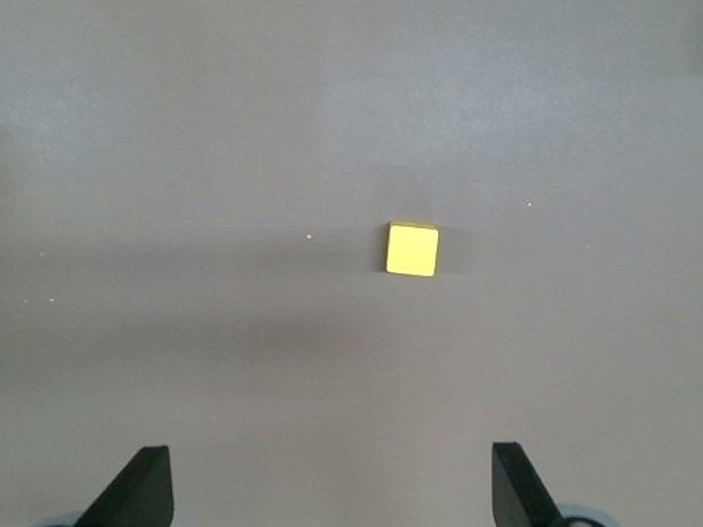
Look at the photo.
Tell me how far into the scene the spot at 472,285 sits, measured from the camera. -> 61.2 centimetres
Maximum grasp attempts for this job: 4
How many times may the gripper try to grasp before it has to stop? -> It may try to grasp at most 4 times.
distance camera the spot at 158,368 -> 66.0 centimetres
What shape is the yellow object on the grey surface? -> Cube-shaped, with slightly rounded corners
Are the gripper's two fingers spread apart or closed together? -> Spread apart
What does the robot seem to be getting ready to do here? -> It seems to be getting ready to pick up the small yellow block.
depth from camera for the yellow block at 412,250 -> 56.2 centimetres
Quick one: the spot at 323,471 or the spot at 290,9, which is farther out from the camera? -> the spot at 323,471
